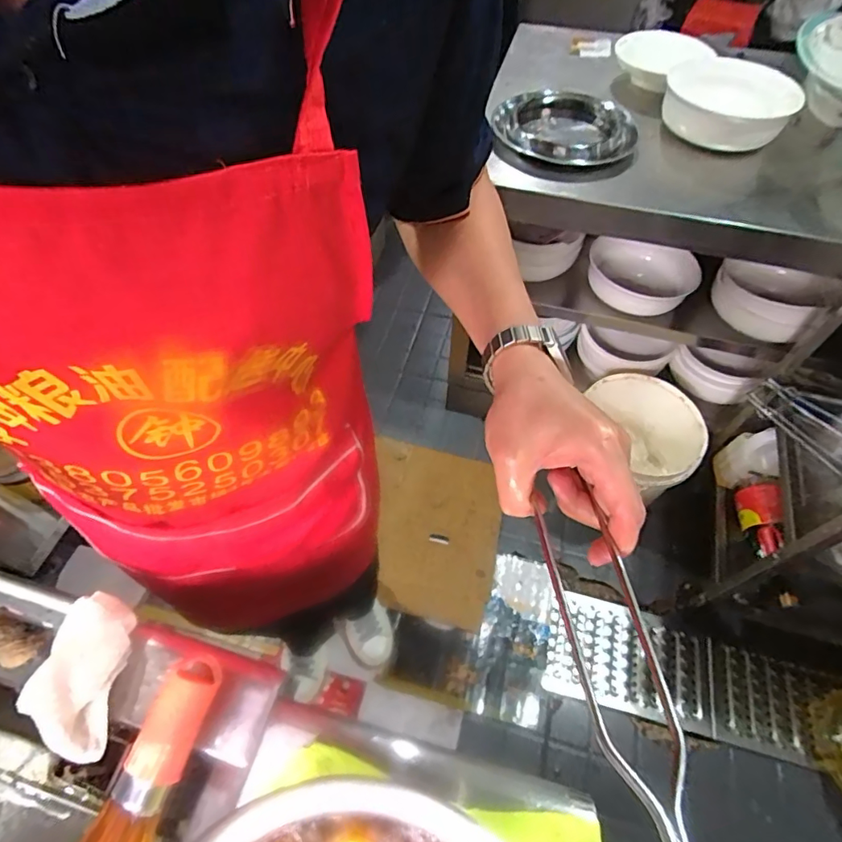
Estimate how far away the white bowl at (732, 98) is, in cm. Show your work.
Endpoints: (662, 102), (805, 102)
Actual span ≈ 31.6 cm
Span in the image = 805 − 662 = 143 px
Focal length ≈ 500 px
Distance from the camera = focal length × actual span ÷ span in the image = 500 × 31.6 ÷ 143 = 110.5 cm
